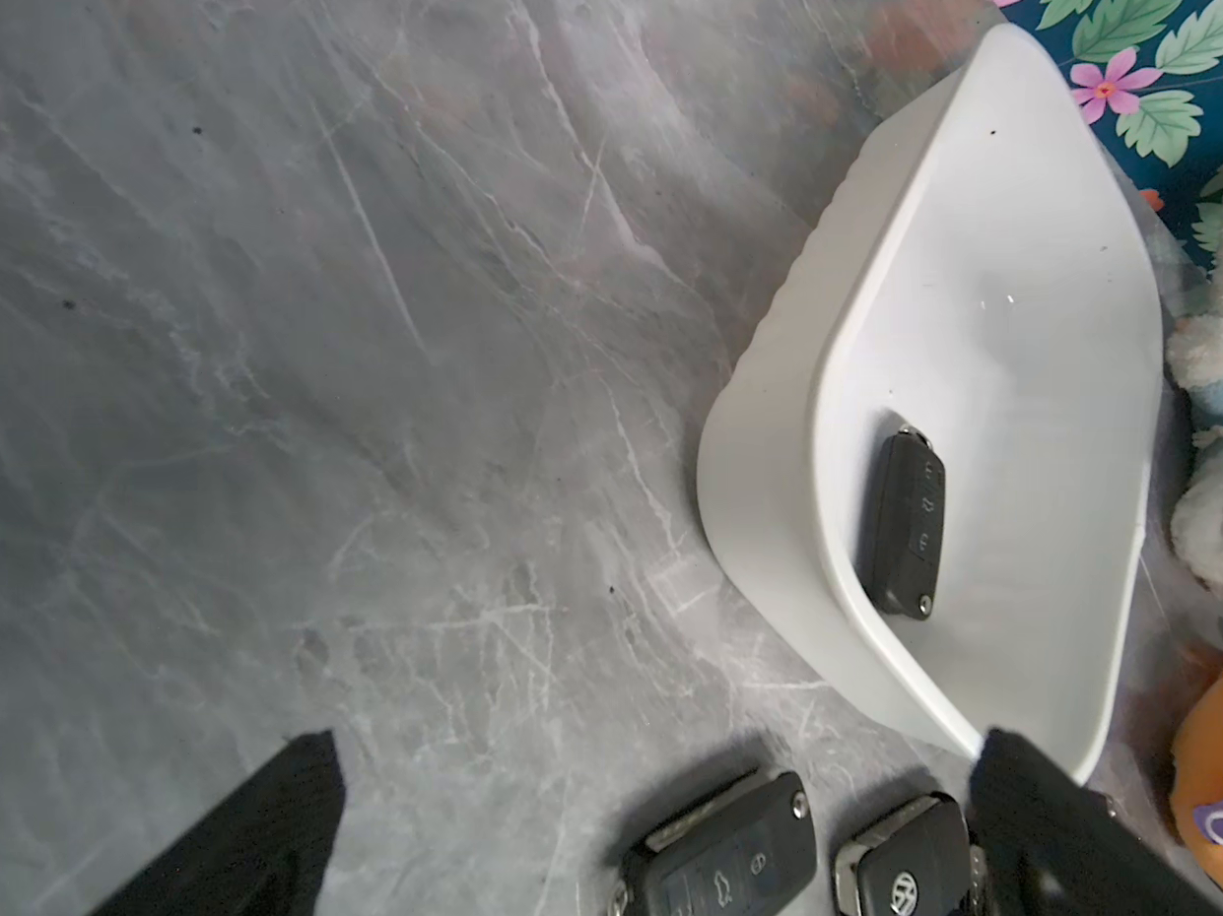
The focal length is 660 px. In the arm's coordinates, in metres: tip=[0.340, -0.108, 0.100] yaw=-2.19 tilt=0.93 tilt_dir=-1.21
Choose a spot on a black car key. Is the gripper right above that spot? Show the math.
Black car key: at (712, 874)
Going straight down, the gripper lands at: (459, 690)
Gap right in the image ~ 0.068 m
Gap up in the image ~ -0.049 m
Image right, in the arm's axes = (cos(yaw), sin(yaw)) = (cos(-2.19), sin(-2.19)) = (-0.580, -0.814)
Image up, in the arm's axes = (-sin(yaw), cos(yaw)) = (0.814, -0.580)
Move = gap right * image right + gap up * image up = 0.068 * (-0.580, -0.814) + (-0.049) * (0.814, -0.580) = (-0.079, -0.027) m
Goal = tip + move = (0.340, -0.108) + (-0.079, -0.027) = (0.261, -0.135) m
Length of the move = sqrt((-0.079)**2 + (-0.027)**2) = 0.083 m
Lined up (within 0.02 m)? 0.083 >= 0.02, so no
